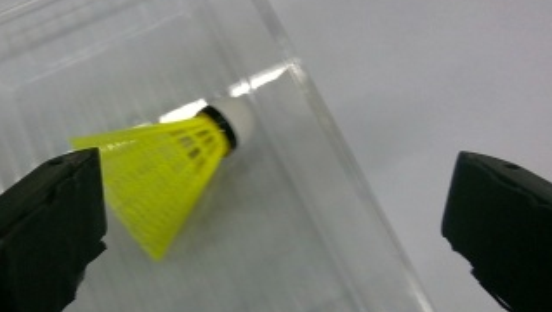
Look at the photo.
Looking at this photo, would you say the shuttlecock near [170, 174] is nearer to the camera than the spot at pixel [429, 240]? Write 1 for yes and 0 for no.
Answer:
1
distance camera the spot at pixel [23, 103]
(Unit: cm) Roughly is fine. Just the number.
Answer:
20
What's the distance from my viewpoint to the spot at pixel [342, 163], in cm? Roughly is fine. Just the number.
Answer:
21
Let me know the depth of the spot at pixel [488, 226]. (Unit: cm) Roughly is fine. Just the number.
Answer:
8
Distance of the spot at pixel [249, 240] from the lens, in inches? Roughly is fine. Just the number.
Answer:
8
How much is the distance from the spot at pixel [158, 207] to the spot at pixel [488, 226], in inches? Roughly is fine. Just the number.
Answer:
5
